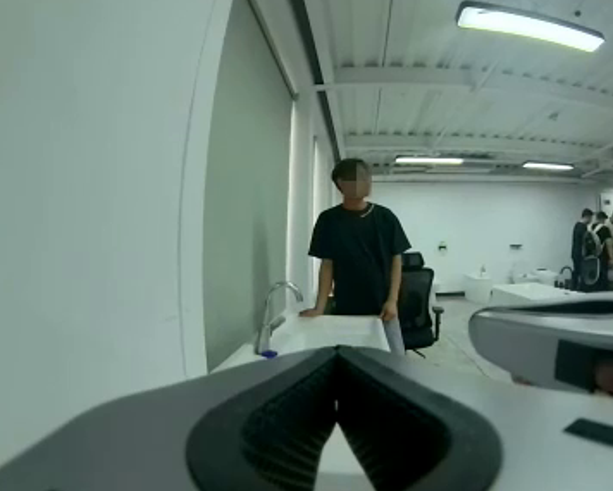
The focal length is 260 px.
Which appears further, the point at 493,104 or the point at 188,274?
the point at 493,104

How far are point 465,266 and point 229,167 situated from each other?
442.8cm

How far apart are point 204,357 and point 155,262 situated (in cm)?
29.0

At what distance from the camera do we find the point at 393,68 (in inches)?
79.98

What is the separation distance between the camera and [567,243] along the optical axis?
361.8cm

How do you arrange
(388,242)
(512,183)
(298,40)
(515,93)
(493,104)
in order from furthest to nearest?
(512,183) → (493,104) → (515,93) → (298,40) → (388,242)

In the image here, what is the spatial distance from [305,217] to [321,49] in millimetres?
1348

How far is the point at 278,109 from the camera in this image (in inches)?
69.34

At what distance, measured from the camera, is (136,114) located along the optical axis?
41.1cm

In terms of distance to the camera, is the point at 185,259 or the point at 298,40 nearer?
the point at 185,259

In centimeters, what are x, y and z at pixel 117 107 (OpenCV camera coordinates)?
(-33.0, -22.8, 36.6)

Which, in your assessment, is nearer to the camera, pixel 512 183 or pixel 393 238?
pixel 393 238

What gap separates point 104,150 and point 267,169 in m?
1.324

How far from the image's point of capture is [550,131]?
2717 mm

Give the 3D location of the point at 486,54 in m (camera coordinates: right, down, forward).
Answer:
(1.558, -1.679, 1.620)

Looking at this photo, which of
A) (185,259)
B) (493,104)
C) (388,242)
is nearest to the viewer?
(185,259)

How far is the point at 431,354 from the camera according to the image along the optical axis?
93.22 inches

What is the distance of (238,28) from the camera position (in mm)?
1054

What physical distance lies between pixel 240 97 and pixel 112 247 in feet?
3.573

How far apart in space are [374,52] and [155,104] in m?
2.198

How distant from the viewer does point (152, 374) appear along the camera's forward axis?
1.535ft

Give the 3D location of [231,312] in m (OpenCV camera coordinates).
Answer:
(-0.357, 0.320, 1.222)

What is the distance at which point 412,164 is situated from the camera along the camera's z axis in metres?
4.022
